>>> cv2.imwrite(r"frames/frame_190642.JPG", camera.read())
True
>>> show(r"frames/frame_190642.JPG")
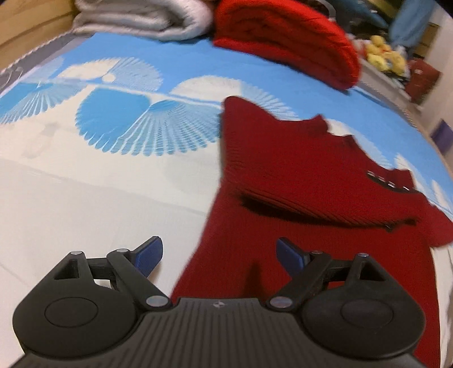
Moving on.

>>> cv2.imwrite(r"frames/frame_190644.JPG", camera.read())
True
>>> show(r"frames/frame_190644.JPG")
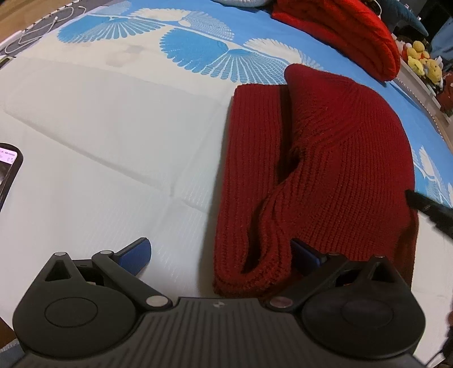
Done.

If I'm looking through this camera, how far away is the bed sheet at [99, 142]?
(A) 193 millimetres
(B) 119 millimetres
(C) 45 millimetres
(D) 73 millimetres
A
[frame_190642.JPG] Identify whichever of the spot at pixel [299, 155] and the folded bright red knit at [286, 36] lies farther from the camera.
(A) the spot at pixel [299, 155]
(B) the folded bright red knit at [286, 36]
B
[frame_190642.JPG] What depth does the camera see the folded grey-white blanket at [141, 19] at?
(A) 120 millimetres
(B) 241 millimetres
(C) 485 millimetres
C
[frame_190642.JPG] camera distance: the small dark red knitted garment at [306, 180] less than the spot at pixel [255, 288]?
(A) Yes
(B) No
B
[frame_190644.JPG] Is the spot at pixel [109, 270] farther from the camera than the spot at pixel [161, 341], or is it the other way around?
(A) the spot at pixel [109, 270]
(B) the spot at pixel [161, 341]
A
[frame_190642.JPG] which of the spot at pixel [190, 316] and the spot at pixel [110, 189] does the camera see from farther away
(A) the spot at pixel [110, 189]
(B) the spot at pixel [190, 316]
A
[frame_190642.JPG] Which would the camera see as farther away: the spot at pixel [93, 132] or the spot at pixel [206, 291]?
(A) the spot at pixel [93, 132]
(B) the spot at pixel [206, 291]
A
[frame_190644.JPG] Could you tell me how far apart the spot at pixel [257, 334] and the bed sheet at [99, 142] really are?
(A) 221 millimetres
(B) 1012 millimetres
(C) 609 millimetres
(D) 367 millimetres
A
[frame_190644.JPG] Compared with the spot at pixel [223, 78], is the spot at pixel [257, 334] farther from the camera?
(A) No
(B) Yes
A
